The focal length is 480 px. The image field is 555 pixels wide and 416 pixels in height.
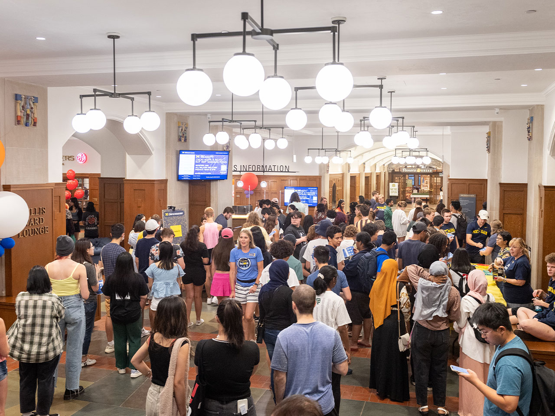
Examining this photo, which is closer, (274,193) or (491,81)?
(491,81)

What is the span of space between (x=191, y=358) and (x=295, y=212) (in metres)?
3.54

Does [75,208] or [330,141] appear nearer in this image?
[75,208]

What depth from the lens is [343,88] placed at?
317cm

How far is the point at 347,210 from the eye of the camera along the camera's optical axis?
22.8m

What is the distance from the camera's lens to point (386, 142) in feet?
26.7

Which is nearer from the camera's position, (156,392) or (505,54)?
(156,392)

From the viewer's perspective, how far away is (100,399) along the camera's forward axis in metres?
4.57

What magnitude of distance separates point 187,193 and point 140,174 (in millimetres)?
1518

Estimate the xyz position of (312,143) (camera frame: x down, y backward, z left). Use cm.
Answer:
(-264, -1938, -144)

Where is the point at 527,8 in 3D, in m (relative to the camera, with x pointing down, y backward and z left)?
(-1.73, -4.11, -2.16)

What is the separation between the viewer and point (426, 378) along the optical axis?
422cm

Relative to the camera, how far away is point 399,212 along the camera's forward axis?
992cm

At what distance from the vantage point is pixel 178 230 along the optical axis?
9.39 meters

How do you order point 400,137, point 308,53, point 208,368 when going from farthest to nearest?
point 400,137, point 308,53, point 208,368

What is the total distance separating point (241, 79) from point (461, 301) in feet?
8.76

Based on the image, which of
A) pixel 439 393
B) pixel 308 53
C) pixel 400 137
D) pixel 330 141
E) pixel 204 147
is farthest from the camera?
pixel 330 141

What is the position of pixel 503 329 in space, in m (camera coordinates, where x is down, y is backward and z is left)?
(0.63, -2.47, -1.17)

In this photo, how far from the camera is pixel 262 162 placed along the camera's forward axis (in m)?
20.7

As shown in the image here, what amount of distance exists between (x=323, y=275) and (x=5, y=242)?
4.19 meters

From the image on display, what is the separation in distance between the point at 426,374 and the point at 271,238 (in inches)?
161

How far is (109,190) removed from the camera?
11617mm

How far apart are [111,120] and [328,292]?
7.08m
